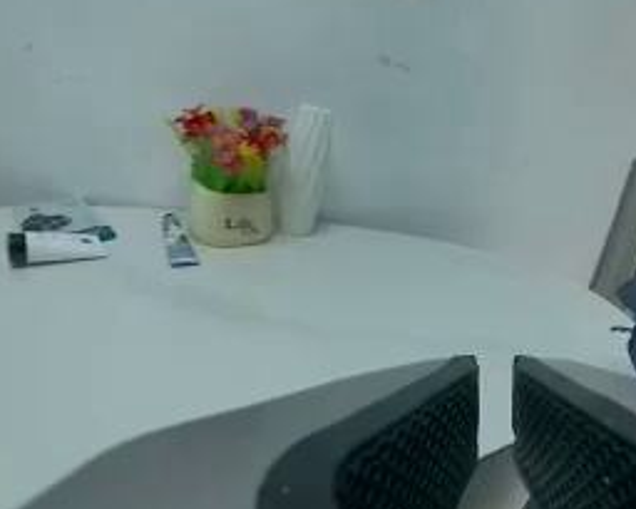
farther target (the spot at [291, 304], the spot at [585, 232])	The spot at [585, 232]
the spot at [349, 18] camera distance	0.576 m
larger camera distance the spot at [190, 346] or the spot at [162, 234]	The spot at [162, 234]
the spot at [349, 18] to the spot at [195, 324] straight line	0.512 m
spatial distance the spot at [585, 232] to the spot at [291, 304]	0.996 m
